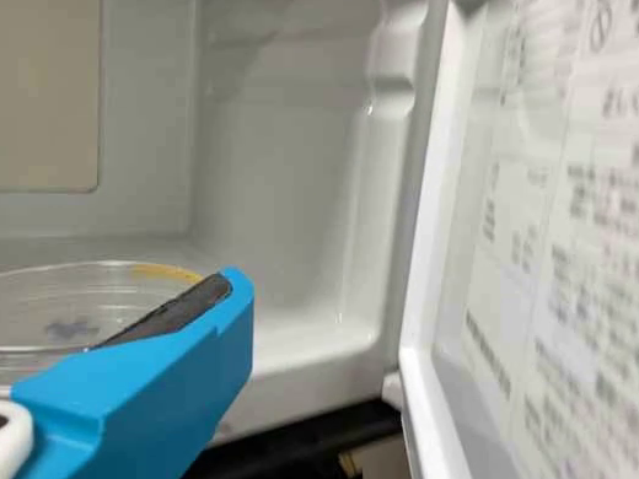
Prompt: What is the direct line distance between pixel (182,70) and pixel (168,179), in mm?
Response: 93

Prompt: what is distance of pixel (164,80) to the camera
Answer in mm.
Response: 455

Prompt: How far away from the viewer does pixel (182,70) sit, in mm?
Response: 458

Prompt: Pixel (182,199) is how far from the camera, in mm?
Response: 484

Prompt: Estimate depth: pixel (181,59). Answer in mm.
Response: 456

